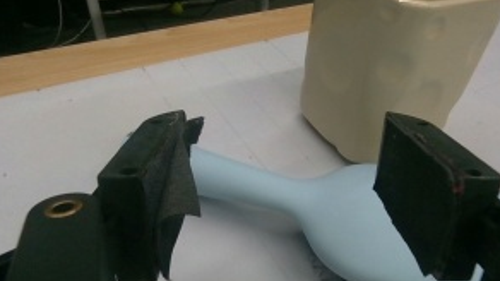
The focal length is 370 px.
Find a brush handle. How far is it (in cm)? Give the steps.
Location: (228, 180)
Opposite edges: (242, 201), (253, 166)
Apparent span = √((253 - 242)² + (201 - 166)²) = 37 px
Real span ≈ 1.8 cm
Depth = focal length × real span / apparent span = 370 × 1.8 / 37 = 18.0 cm
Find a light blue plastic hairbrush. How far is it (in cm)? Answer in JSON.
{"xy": [333, 203], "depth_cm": 17.4}
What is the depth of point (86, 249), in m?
0.063
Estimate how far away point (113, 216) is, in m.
0.078
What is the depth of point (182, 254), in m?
0.189
